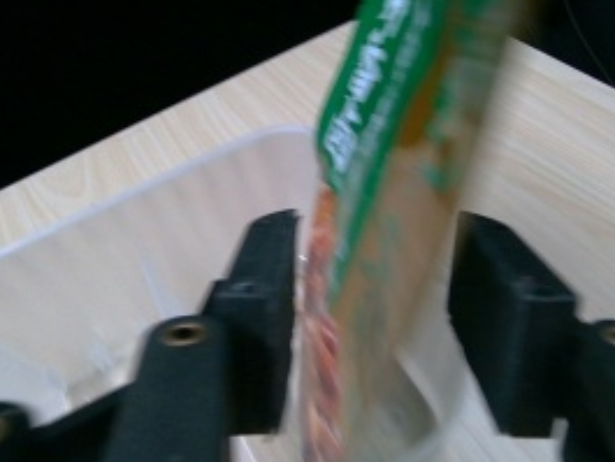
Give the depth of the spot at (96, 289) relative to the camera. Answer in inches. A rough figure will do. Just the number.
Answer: 10
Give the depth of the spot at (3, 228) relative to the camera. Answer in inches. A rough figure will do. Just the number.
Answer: 14
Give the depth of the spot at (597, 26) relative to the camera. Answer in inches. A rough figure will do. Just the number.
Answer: 43
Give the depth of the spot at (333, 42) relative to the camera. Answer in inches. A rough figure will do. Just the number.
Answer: 17
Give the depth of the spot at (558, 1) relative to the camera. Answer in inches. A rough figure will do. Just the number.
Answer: 45
